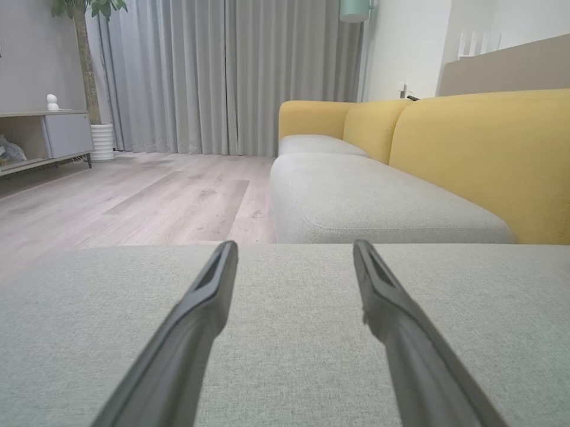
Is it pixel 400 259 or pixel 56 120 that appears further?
pixel 56 120

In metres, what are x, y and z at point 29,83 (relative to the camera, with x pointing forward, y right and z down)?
(2.298, -2.022, -1.031)

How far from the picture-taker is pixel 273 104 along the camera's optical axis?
3.511 m

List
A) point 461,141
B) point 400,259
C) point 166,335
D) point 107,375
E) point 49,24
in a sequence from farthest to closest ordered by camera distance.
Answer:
point 49,24
point 461,141
point 400,259
point 107,375
point 166,335

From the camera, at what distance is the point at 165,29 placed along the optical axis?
10.623ft

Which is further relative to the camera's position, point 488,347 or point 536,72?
point 536,72

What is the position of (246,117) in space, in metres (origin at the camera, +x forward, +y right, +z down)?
(3.548, -0.465, -1.160)

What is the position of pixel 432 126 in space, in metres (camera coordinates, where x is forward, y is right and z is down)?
(1.204, 0.618, -0.365)

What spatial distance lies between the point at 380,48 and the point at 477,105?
6.939ft

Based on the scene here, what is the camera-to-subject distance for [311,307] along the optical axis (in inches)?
11.48

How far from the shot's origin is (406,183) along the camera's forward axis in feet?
3.003

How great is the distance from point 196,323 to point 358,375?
19.3 cm

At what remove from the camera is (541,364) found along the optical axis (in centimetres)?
22.4

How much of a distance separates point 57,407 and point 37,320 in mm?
124

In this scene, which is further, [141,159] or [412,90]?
[141,159]

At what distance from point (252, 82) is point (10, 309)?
353.0cm

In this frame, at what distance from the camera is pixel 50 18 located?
2488 millimetres

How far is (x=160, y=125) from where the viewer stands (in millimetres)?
3549

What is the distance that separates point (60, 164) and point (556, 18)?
144.45 inches

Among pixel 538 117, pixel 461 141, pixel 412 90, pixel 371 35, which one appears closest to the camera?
pixel 538 117

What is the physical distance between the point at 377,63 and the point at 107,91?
300.6 centimetres

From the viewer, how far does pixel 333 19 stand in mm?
3249

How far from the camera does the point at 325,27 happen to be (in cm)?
326.8
